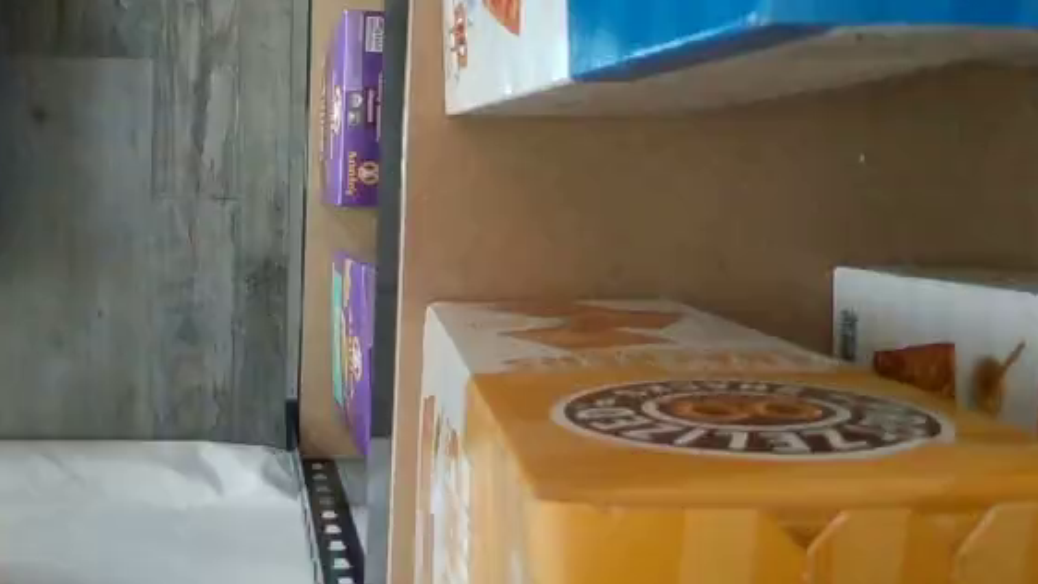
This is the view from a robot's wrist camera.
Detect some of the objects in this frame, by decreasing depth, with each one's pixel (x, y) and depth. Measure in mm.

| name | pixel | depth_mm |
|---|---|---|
| purple box | [353, 279] | 824 |
| purple box | [353, 67] | 777 |

